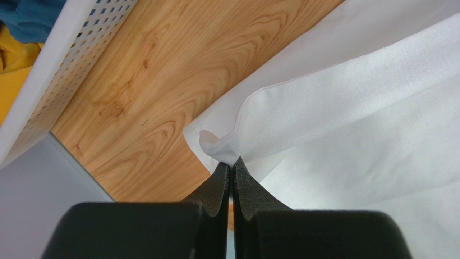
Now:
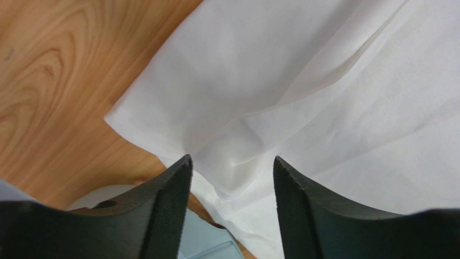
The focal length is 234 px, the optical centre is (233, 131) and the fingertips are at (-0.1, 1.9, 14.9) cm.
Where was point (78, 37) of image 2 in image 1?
[188, 115]
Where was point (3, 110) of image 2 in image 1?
[130, 154]
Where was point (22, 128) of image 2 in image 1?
[138, 168]
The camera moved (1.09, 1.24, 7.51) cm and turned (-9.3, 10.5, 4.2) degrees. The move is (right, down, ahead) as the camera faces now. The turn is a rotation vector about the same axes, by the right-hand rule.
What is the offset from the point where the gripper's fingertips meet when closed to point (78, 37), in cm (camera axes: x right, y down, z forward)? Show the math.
Same point in image 1: (188, 115)
Lens distortion: small
Without the rotation = (188, 115) rotated by (9.3, -10.5, -4.2) degrees = (137, 79)
Disparity in x = 137 − 78 = 59 px
Pixels from centre = 137 − 233 = -96 px
Depth = (focal length × move right − pixels from centre × move ahead) / disparity = (234 × 1.09 − (-96) × 7.51) / 59 = (255.06 − (-720.96)) / 59 = 976.02 / 59 = 16.5 cm
Right of the camera ≈ -11.1 cm
Down from the camera ≈ -6.8 cm
From the fingertips = (right, down, depth) − fingertips = (-11.1, -6.8, 16.5) − (-0.1, 1.9, 14.9) = (-11.0, -8.7, 1.6) cm
Between the fingers? no
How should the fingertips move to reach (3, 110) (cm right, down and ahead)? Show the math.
Same point in image 1: (130, 154)
Lens distortion: small
Without the rotation = (130, 154) rotated by (9.3, -10.5, -4.2) degrees = (75, 126)
Disparity in x = 75 − 3 = 72 px
Pixels from centre = 75 − 233 = -158 px
Depth = (focal length × move right − pixels from centre × move ahead) / disparity = (234 × 1.09 − (-158) × 7.51) / 72 = (255.06 − (-1186.58)) / 72 = 1441.64 / 72 = 20.0 cm
Right of the camera ≈ -19.9 cm
Down from the camera ≈ -1.9 cm
From the fingertips = (right, down, depth) − fingertips = (-19.9, -1.9, 20.0) − (-0.1, 1.9, 14.9) = (-19.8, -3.8, 5.1) cm
Between the fingers? no
